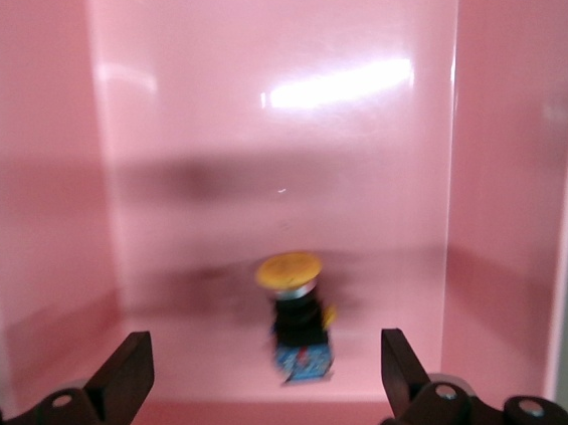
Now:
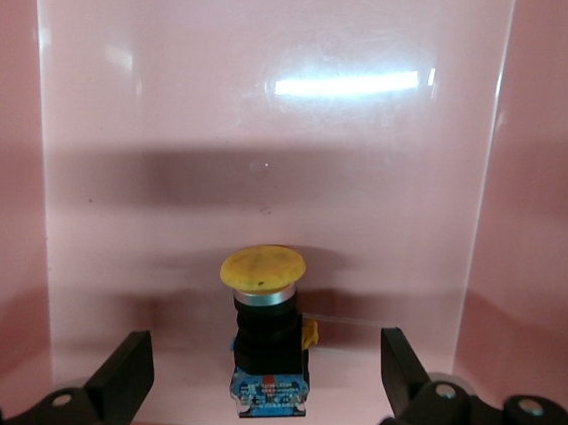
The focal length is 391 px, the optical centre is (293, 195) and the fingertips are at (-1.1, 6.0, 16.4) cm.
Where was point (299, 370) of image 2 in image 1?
[323, 345]
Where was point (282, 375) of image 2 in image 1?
[311, 349]
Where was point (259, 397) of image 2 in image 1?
[296, 365]
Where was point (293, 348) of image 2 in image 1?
[317, 325]
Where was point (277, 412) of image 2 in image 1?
[311, 375]
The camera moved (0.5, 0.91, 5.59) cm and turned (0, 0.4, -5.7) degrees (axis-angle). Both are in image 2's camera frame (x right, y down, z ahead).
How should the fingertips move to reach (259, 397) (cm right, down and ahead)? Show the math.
Match in image 1: (296, 365)
Lens distortion: small
Corrected for the turn = (296, 365) rotated by (0, -0.4, 5.7) degrees = (276, 364)
Shift in y = 364 - 397 = -33 px
Pixels from centre = 364 - 195 = 169 px
Depth = (focal length * move down - pixels from centre * move ahead) / shift = (391 * 0.91 - 169 * 5.59) / (-33) = (355.81 - 944.71) / (-33) = -588.9 / (-33) = 17.8 cm
Right of the camera = (x - centre x) * depth / focal length = (259 - 293) * 17.8 / 391 = -1.5 cm
Down from the camera = (y - centre y) * depth / focal length = (397 - 195) * 17.8 / 391 = 9.2 cm
From the fingertips = (right, down, depth) - fingertips = (-1.5, 9.2, 17.8) - (-1.1, 6.0, 16.4) = (-0.4, 3.2, 1.4) cm
Between the fingers? no
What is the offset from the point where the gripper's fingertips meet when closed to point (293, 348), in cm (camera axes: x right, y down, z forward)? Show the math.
Match in image 1: (317, 325)
Lens distortion: small
Corrected for the turn = (317, 325) rotated by (0, -0.4, 5.7) degrees = (301, 327)
Shift in y = 327 - 348 = -21 px
Pixels from centre = 327 - 195 = 132 px
Depth = (focal length * move down - pixels from centre * move ahead) / shift = (391 * 0.91 - 132 * 5.59) / (-21) = (355.81 - 737.88) / (-21) = -382.07 / (-21) = 18.2 cm
Right of the camera = (x - centre x) * depth / focal length = (293 - 293) * 18.2 / 391 = 0.0 cm
Down from the camera = (y - centre y) * depth / focal length = (348 - 195) * 18.2 / 391 = 7.1 cm
From the fingertips = (right, down, depth) - fingertips = (0.0, 7.1, 18.2) - (-1.1, 6.0, 16.4) = (1.1, 1.1, 1.8) cm
Between the fingers? no
